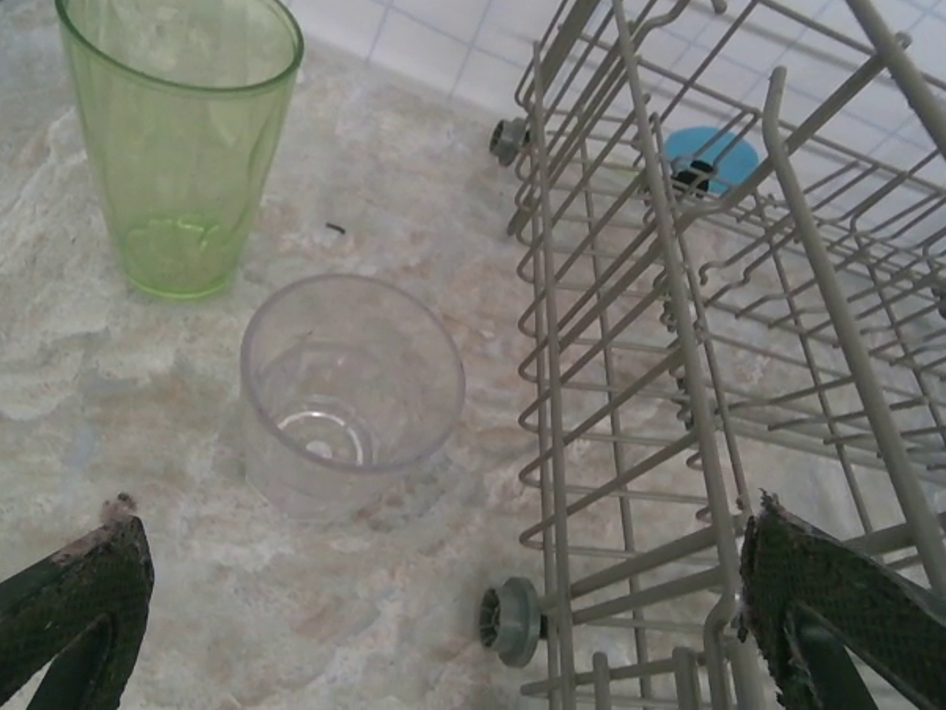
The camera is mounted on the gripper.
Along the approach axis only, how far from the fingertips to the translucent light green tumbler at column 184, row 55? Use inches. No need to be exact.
Around 9in to go.
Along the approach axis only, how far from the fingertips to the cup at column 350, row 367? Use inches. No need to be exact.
Around 7in to go.
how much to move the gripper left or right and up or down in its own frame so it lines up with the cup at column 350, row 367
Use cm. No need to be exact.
To center the cup at column 350, row 367 on the tool axis, the gripper moves 5cm left and 8cm down.
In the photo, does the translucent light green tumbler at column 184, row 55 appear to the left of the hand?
yes
